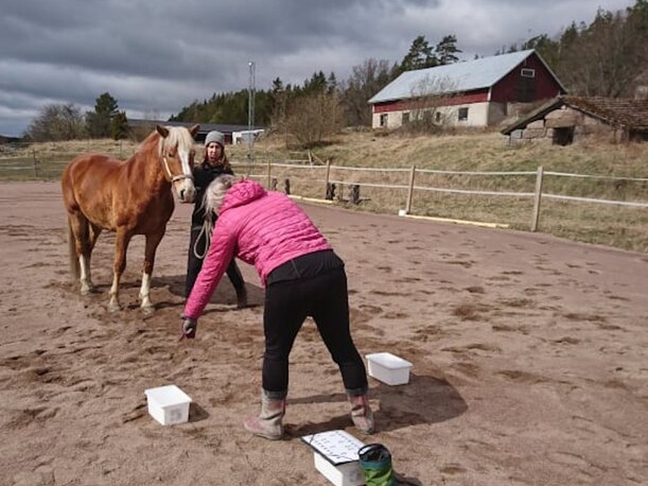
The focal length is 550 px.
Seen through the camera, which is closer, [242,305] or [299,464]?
[299,464]

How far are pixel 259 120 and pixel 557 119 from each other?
194 feet

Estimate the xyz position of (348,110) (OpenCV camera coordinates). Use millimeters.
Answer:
(2625, -15030, 62840)

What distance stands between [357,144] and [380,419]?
31.7 meters

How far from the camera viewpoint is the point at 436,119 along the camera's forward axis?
3938cm

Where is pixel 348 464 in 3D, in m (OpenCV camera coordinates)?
(0.11, 1.03, 2.59)

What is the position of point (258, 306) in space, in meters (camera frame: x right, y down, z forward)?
(-0.71, 0.67, 5.79)

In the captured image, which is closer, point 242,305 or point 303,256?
point 303,256

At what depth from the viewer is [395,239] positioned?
10.8 meters

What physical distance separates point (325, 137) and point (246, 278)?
31.1 metres

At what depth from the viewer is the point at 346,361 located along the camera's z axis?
2.97 m

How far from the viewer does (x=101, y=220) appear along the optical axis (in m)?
5.65

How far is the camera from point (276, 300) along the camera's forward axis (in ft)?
8.87

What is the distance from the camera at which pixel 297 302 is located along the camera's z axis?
2704 mm

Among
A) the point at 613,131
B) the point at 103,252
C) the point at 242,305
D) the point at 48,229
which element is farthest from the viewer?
the point at 613,131

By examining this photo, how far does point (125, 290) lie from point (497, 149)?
64.4 ft

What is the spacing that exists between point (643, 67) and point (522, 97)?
9.85 meters

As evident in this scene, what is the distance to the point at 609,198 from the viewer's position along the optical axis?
51.8 feet

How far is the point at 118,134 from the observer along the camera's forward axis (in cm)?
5309

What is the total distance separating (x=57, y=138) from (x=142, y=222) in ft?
214

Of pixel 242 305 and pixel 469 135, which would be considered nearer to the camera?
pixel 242 305

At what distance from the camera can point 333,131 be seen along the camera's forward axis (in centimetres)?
3737

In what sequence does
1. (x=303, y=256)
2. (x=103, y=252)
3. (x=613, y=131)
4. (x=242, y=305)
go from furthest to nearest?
1. (x=613, y=131)
2. (x=103, y=252)
3. (x=242, y=305)
4. (x=303, y=256)
